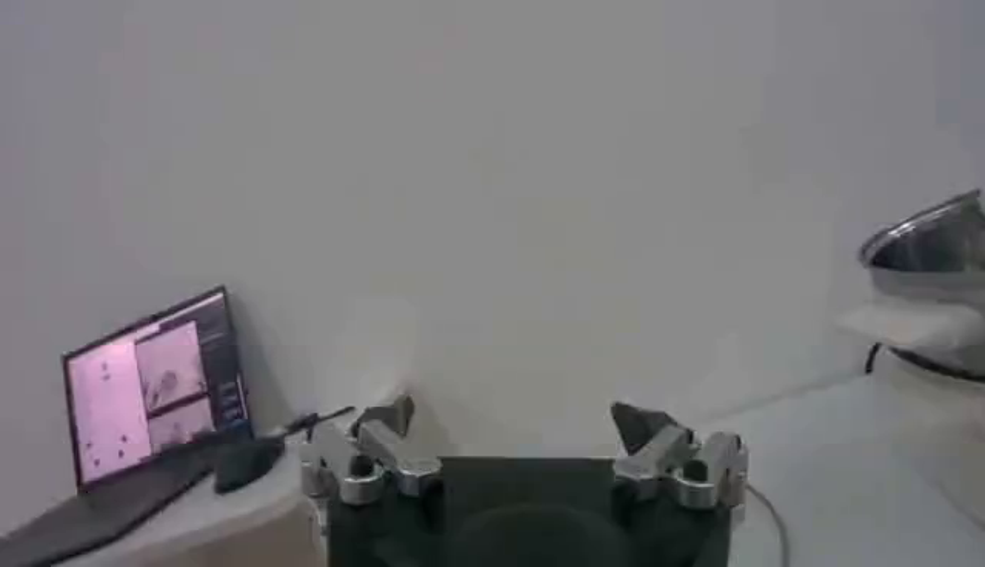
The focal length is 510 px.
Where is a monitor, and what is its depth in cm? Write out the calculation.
Pixel: (156, 395)
Opposite edges: (132, 325), (170, 449)
Size in pixels = sqrt((170 - 132)^2 + (449 - 325)^2) = 130 px
Physical size ≈ 22.3 cm
Distance = focal length * physical size / size in pixels = 510 * 22.3 / 130 = 87.5 cm
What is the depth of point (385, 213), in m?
0.760
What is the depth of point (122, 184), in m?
0.848
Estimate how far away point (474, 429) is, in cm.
78.7
